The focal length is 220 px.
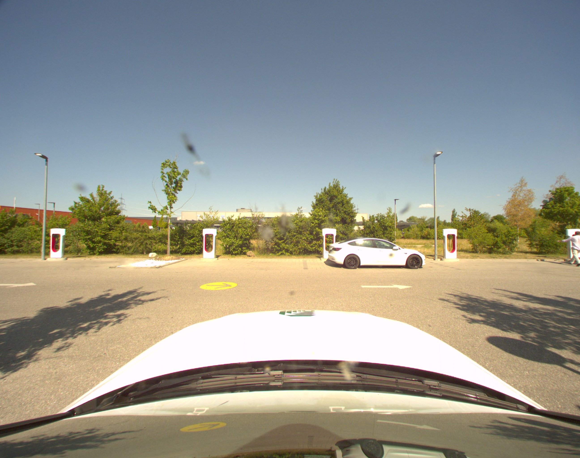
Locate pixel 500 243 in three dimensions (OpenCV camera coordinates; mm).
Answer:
(13590, 1030, 14288)

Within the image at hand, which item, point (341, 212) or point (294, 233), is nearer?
point (294, 233)

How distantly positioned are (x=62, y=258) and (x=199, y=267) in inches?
370

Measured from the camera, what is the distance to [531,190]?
30682 mm

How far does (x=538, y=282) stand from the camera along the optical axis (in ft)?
22.5

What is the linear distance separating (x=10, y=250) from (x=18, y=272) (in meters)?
10.7

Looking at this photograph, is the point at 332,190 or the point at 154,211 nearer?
the point at 154,211

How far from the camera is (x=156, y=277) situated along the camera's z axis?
7.65 meters

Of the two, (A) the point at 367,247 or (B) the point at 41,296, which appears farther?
(A) the point at 367,247

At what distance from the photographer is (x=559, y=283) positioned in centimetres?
675

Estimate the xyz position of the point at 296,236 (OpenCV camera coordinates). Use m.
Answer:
(0.18, 0.58, 14.71)

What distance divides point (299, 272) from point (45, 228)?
51.0ft

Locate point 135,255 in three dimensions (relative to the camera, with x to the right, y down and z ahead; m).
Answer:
(-10.51, 1.85, 14.41)

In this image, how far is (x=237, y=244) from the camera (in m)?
14.8

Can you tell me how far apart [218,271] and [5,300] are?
17.7 ft

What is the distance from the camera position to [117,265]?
11.0m

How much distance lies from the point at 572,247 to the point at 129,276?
2057cm

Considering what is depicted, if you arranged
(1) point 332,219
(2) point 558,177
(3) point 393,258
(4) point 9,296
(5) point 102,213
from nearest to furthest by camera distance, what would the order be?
(4) point 9,296 → (3) point 393,258 → (1) point 332,219 → (5) point 102,213 → (2) point 558,177

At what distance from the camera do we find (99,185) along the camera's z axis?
20.1 meters

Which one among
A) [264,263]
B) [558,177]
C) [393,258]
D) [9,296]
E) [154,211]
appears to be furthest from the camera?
[558,177]

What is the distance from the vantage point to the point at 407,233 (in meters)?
35.0

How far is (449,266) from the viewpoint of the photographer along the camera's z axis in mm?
10533

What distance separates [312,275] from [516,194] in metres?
40.3
